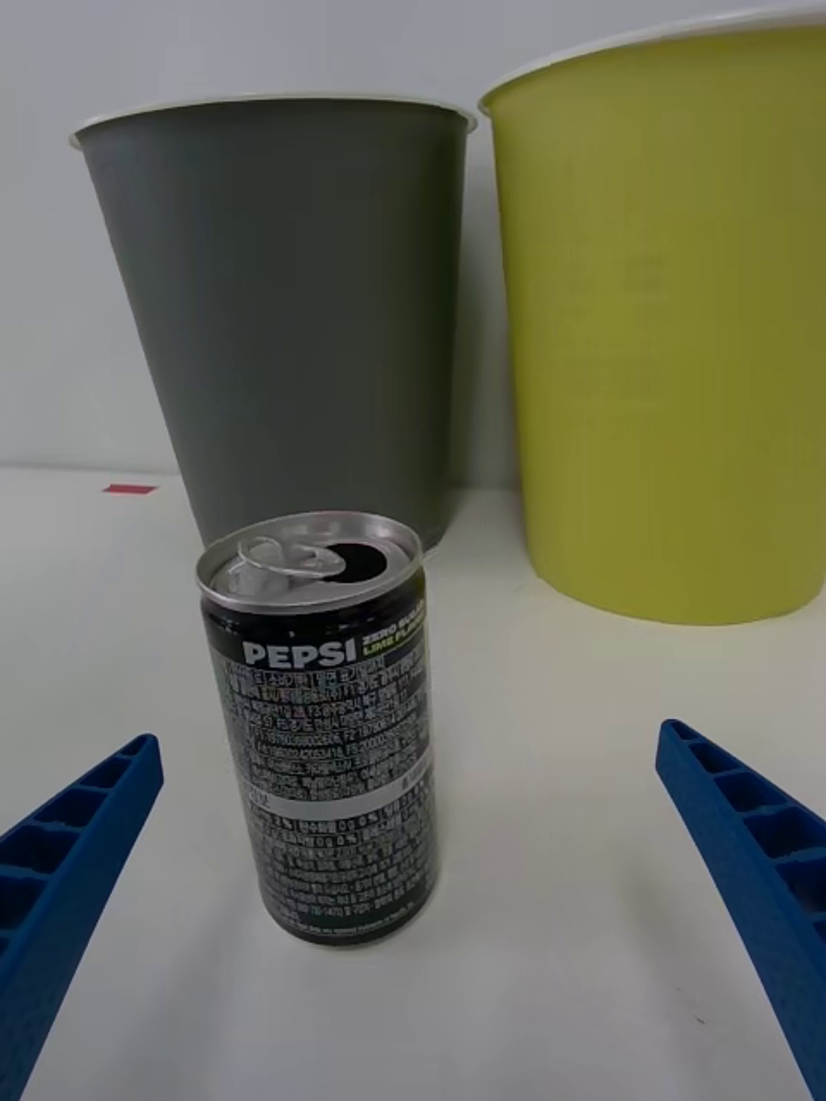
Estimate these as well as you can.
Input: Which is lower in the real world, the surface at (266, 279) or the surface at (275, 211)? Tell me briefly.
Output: The surface at (266, 279) is lower.
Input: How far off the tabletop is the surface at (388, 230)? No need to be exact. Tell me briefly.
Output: It's 0.18 m up.
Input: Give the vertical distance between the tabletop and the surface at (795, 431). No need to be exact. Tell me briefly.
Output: Its height is 0.09 m.
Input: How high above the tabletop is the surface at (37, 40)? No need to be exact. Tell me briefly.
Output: Its height is 0.32 m.
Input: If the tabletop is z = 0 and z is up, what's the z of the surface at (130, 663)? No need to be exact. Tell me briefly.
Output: Its height is 0.00 m.
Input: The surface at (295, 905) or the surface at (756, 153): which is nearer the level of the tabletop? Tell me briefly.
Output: The surface at (295, 905) is lower.
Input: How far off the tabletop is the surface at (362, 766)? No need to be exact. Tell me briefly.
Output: It's 0.06 m up.
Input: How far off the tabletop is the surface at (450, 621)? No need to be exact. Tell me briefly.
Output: Its height is 0.00 m.
